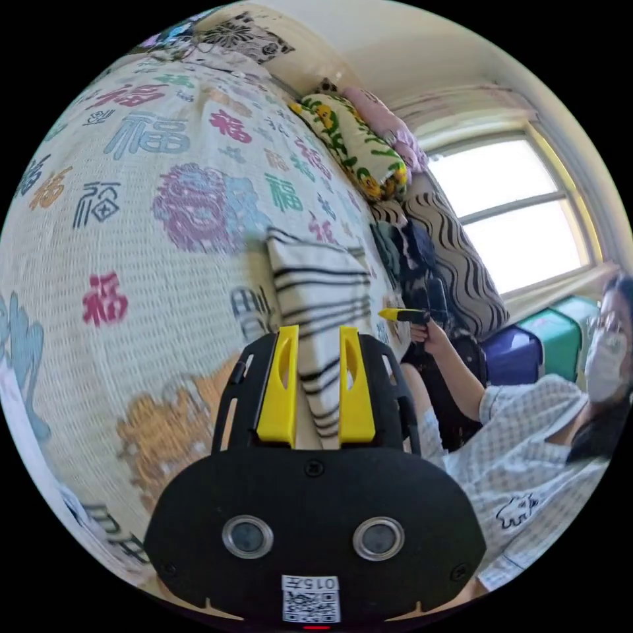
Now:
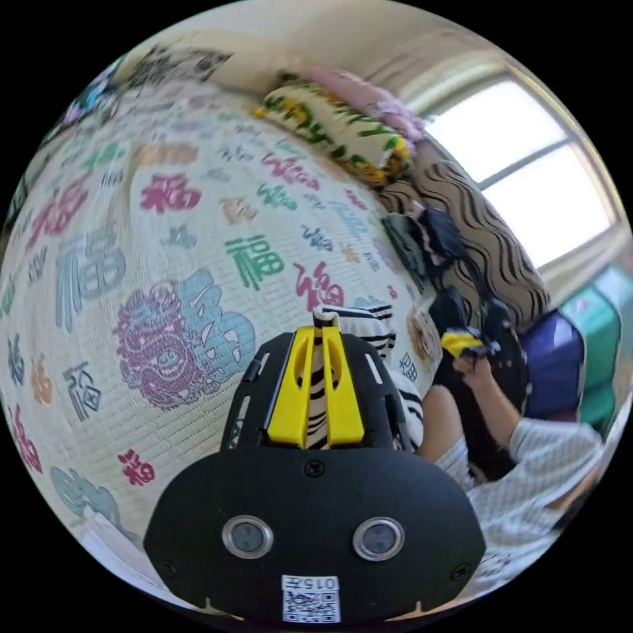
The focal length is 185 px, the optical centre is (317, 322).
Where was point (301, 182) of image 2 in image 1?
[319, 168]
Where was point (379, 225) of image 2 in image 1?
[368, 227]
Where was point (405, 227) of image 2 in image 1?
[390, 233]
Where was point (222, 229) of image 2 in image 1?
[264, 165]
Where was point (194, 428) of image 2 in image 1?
[202, 278]
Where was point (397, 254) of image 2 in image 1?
[378, 253]
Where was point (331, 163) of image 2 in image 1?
[340, 169]
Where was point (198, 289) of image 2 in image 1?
[241, 188]
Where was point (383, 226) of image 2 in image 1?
[371, 229]
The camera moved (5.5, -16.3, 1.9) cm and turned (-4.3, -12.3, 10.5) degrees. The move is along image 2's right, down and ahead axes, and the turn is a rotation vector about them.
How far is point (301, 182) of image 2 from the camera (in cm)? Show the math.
In image 1: (319, 168)
Lens distortion: too large to triangulate
Estimated depth ~ 44.6 cm
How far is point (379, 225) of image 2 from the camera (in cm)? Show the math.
In image 1: (368, 227)
Lens distortion: too large to triangulate
Estimated depth ~ 67.4 cm
